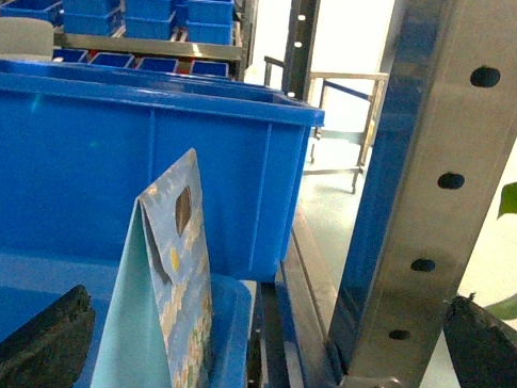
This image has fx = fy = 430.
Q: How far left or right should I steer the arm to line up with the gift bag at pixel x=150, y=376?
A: 4.7 centimetres to the left or so.
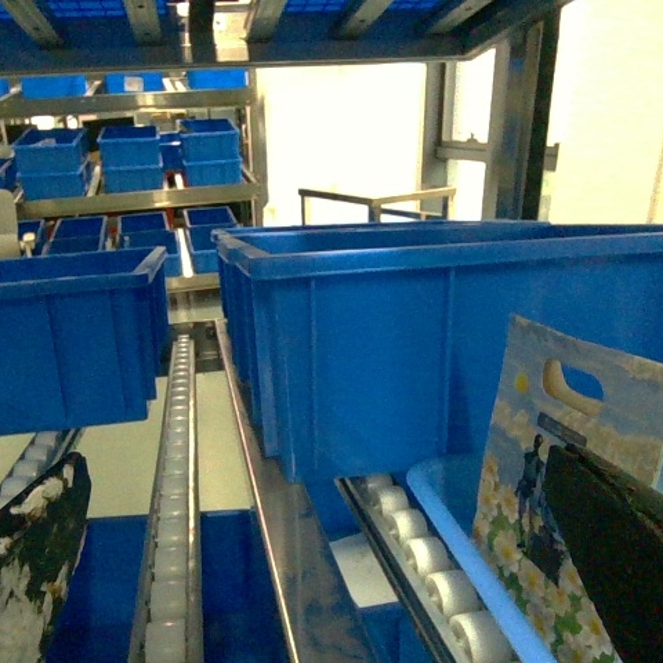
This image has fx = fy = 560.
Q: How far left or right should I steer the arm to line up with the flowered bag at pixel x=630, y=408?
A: 13.9 centimetres to the right or so.
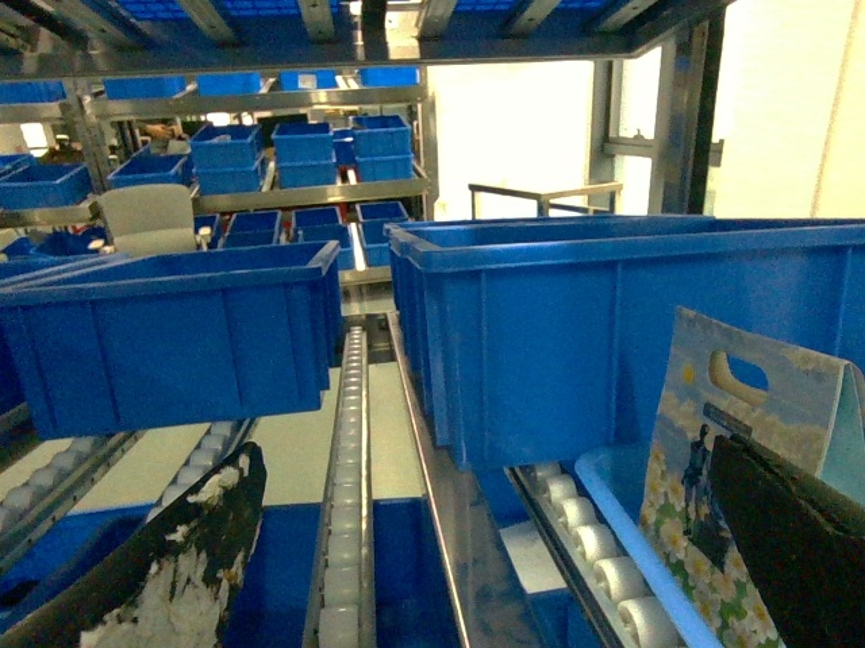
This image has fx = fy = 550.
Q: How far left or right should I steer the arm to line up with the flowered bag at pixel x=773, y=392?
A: 13.7 centimetres to the right or so.
